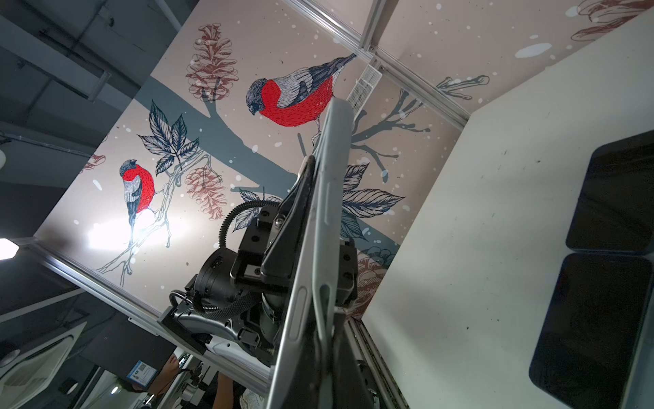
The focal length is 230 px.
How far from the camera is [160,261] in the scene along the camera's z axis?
2.285ft

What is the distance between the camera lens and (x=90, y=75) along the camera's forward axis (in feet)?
6.248

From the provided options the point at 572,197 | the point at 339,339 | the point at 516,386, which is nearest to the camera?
the point at 339,339

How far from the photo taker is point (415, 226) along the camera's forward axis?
684 mm

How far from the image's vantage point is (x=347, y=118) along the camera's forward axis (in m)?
0.110

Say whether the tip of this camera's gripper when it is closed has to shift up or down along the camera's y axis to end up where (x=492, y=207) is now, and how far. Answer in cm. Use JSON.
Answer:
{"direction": "up", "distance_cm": 3.9}

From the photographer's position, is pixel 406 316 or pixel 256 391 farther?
pixel 256 391

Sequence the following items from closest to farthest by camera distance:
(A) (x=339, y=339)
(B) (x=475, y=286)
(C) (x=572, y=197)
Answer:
1. (A) (x=339, y=339)
2. (C) (x=572, y=197)
3. (B) (x=475, y=286)

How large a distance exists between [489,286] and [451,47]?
0.586 metres

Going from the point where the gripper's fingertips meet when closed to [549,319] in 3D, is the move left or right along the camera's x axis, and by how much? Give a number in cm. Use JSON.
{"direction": "right", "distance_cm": 25.2}

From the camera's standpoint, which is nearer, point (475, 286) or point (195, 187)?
point (475, 286)

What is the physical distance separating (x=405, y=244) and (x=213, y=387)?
0.806 meters

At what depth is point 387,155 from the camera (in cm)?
78.4

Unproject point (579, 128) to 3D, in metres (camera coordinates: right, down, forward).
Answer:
(0.399, -0.106, 0.362)

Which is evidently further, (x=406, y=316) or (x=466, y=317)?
(x=406, y=316)

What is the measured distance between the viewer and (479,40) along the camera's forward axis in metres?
0.569

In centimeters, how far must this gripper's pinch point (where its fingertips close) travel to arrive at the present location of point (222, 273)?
18.5

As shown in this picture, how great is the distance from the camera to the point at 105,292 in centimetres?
65.2

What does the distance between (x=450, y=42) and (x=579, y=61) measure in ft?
0.910

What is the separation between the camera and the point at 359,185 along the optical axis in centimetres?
77.2

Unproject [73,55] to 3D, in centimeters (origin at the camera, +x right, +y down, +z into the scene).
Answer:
(-232.5, -125.0, 211.5)

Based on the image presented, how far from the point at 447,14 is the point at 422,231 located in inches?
20.19

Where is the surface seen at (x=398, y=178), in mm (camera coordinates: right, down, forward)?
(248, -72, 783)

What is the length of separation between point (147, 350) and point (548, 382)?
40.03 inches

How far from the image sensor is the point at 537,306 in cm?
28.2

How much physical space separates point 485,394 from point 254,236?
0.334 meters

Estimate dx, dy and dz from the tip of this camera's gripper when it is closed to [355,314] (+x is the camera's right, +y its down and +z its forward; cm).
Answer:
(9.5, 29.3, 64.9)
